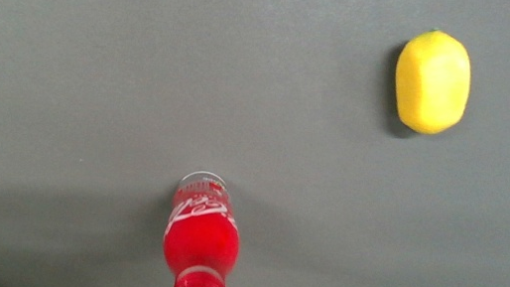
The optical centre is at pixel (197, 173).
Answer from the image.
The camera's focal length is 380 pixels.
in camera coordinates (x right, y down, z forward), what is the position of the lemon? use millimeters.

(182, -70, 294)

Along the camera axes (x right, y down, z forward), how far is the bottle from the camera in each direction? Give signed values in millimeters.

(2, 45, 218)

